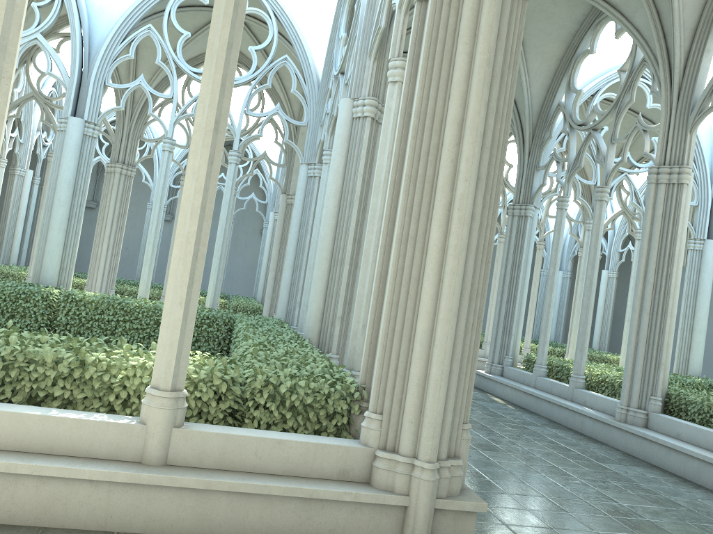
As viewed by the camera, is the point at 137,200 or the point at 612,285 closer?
the point at 612,285

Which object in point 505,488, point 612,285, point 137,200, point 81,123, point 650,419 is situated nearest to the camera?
point 505,488

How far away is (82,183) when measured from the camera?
1164 centimetres

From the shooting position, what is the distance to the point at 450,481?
4.00 meters

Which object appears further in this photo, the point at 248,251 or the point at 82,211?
the point at 248,251

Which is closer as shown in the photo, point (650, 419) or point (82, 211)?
point (650, 419)

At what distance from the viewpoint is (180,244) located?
3856 mm

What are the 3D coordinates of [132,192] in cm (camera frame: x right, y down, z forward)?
(-1026, -340, 2830)

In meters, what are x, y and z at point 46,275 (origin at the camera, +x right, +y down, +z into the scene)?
(-5.64, 0.16, 11.24)

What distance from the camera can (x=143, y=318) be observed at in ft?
35.5

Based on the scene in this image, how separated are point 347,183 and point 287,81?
9.36 metres

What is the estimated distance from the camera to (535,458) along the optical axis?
7.18 metres

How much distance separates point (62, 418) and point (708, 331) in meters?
26.0

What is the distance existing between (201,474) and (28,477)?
0.94 metres

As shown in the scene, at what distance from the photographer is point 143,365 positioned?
4.19 meters

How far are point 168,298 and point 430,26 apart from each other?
2524 millimetres

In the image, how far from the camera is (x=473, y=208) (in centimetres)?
405

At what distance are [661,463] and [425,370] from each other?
5.39 metres

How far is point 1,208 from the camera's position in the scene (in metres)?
27.2

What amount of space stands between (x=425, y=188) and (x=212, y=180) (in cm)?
138

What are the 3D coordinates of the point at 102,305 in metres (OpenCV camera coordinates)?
(-4.41, 0.67, 10.70)

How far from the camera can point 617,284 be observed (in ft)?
99.9

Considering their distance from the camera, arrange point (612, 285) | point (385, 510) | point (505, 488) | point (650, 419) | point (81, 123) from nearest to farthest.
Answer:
point (385, 510), point (505, 488), point (650, 419), point (81, 123), point (612, 285)
